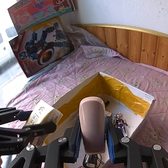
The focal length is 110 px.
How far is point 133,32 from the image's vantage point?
1.751 ft

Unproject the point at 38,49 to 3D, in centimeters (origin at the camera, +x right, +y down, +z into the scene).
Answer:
(-33.9, -26.4, 72.6)

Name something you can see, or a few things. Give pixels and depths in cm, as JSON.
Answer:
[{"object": "pink stapler", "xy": [92, 124], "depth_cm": 9.4}]

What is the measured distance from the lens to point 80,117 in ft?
0.322

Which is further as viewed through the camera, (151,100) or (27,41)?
(27,41)

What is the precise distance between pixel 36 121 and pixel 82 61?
60.4cm

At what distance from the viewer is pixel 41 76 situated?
0.665 metres

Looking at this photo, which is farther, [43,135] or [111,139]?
[43,135]

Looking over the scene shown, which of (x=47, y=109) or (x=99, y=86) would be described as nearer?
(x=47, y=109)

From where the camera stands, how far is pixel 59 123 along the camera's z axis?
364mm

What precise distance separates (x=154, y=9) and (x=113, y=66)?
425mm

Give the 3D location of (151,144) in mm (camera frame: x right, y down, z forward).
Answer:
(215, 191, 250)

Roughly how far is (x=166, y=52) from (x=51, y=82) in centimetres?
67.9

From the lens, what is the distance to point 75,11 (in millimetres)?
776

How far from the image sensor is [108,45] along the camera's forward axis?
73.2 cm

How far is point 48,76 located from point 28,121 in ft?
1.703

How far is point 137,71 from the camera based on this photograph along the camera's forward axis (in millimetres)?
550

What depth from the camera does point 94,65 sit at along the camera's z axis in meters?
0.669
